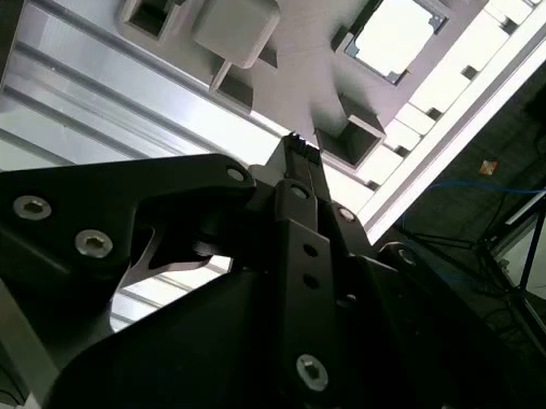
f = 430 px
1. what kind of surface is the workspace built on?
It's a light silvery metal surface with long parallel grooves, with a dark floor beyond its edge.
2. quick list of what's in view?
A black gripper with metal screws, a grey fixture with square pockets, a bright white square, a grooved metal surface, a blue cable and some dark stand legs.
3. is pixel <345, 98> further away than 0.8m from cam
No.
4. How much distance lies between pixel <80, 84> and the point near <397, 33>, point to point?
0.240m.
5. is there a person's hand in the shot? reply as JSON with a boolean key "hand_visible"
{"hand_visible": false}
